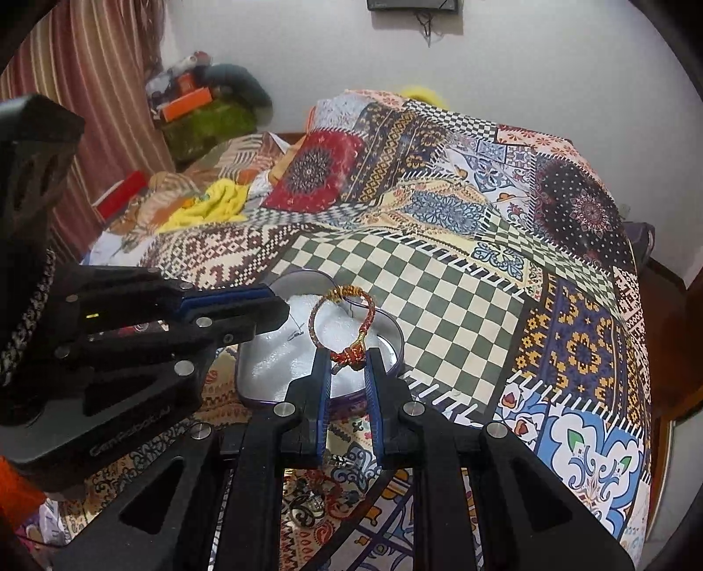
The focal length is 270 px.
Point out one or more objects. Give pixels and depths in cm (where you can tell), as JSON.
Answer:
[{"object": "tin", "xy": [398, 338], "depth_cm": 15.5}, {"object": "red-and-gold cord bracelet", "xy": [343, 319]}]

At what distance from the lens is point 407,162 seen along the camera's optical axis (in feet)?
1.44

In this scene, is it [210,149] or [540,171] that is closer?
[540,171]

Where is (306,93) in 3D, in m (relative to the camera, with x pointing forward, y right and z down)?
(1.231, -0.206, -1.119)

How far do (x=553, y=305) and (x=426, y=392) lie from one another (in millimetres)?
142

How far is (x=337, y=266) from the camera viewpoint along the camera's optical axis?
0.717 ft

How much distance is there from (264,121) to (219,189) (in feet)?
4.27

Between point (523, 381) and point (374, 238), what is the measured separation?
16.8 centimetres

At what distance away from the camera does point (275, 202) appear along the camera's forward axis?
0.51 m

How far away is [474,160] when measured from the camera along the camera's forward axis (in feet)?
1.41

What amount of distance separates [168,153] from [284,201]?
155.4 cm

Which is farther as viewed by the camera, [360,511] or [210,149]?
[210,149]

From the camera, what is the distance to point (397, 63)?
36.42 inches

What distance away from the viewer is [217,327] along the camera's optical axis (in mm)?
103

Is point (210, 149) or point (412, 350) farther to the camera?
point (210, 149)

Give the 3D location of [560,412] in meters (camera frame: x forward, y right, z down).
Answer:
(0.132, 0.155, 0.087)

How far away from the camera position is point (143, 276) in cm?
11.6

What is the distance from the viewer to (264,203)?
52.4 cm
